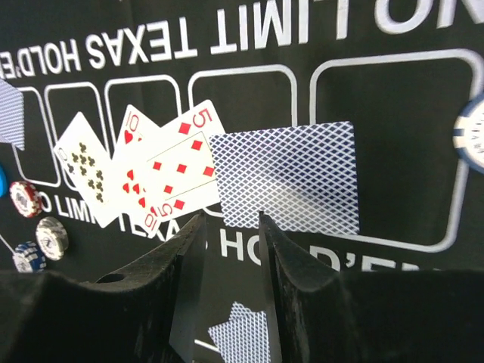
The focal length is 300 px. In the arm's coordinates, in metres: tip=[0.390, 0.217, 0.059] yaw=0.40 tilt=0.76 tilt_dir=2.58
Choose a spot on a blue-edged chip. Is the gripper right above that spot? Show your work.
Blue-edged chip: pixel (470, 125)
Going straight down, the gripper lands at: (265, 199)
Offset right in the picture ~ 0.095 m
Offset up in the picture ~ 0.049 m
Picture right, in the arm's axes = (cos(yaw), sin(yaw)) = (cos(0.40), sin(0.40)) = (0.921, 0.389)
Picture up, in the arm's axes = (-sin(yaw), cos(yaw)) = (-0.389, 0.921)
Move = offset right * picture right + offset up * picture up = 0.095 * (0.921, 0.389) + 0.049 * (-0.389, 0.921) = (0.068, 0.082) m
Target = tip + move = (0.390, 0.217) + (0.068, 0.082) = (0.458, 0.299) m
Distance to move = sqrt(0.068**2 + 0.082**2) = 0.107 m
Lined up (within 0.02 m)? 0.107 >= 0.02, so no
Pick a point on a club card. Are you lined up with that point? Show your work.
Club card: pixel (79, 151)
Going straight down, the gripper lands at: (265, 199)
Offset right in the picture ~ -0.176 m
Offset up in the picture ~ 0.018 m
Picture right, in the arm's axes = (cos(yaw), sin(yaw)) = (cos(0.40), sin(0.40)) = (0.921, 0.389)
Picture up, in the arm's axes = (-sin(yaw), cos(yaw)) = (-0.389, 0.921)
Move = offset right * picture right + offset up * picture up = -0.176 * (0.921, 0.389) + 0.018 * (-0.389, 0.921) = (-0.169, -0.052) m
Target = tip + move = (0.390, 0.217) + (-0.169, -0.052) = (0.221, 0.165) m
Distance to move = sqrt((-0.169)**2 + (-0.052)**2) = 0.177 m
Lined up (within 0.02 m)? 0.177 >= 0.02, so no
